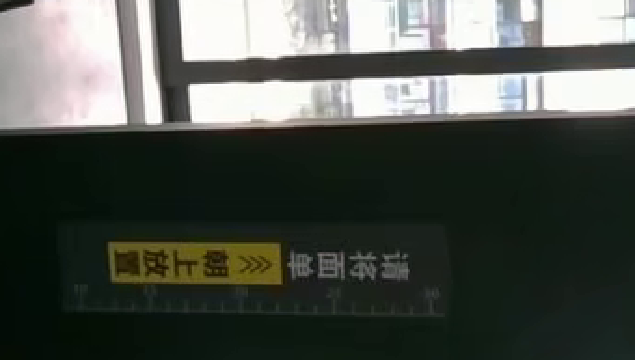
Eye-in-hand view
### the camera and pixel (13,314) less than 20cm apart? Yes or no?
no

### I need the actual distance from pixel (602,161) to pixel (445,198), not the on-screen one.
about 8.2cm

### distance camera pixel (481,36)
about 268.9cm

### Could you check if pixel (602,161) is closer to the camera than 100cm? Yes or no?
yes

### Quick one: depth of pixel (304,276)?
about 44.9cm

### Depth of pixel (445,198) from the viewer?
about 42.5cm

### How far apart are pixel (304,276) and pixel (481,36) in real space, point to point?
about 237.1cm

